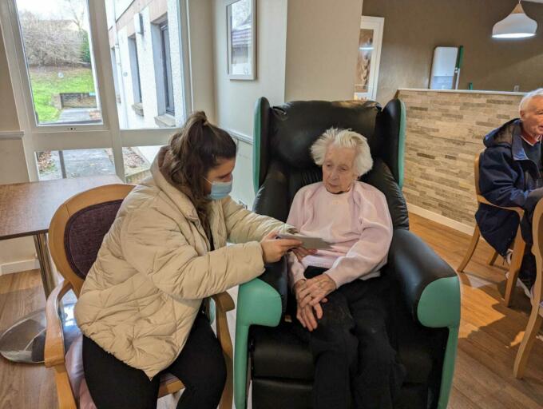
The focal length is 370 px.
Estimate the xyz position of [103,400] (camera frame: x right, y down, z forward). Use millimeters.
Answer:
(-459, 535, 998)

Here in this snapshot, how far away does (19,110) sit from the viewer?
2.60 metres

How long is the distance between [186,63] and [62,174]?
142 centimetres

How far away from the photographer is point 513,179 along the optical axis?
222cm

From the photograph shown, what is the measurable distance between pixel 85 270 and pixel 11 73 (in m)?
2.03

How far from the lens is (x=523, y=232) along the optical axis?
2072 mm

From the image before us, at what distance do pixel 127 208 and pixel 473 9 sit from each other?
19.8 ft

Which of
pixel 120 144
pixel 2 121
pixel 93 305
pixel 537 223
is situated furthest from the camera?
pixel 120 144

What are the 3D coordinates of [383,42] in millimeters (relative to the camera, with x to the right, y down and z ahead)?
(1480, -2134, 4820)

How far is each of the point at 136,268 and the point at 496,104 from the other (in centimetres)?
315

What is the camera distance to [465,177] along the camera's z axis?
337 centimetres

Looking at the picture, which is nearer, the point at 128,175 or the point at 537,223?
the point at 537,223

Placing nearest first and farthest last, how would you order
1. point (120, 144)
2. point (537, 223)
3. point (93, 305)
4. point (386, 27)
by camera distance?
1. point (93, 305)
2. point (537, 223)
3. point (120, 144)
4. point (386, 27)

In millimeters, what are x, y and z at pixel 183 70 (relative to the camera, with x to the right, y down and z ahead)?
(-793, -1203, 3285)

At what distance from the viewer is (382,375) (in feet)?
3.71

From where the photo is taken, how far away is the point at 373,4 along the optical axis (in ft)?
15.1

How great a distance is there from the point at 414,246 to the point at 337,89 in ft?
4.82

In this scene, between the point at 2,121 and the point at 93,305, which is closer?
the point at 93,305

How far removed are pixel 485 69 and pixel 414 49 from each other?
1566mm

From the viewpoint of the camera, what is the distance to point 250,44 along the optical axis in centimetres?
264

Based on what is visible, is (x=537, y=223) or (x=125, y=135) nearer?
(x=537, y=223)

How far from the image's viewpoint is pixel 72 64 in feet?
9.02

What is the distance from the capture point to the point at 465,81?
5.60m
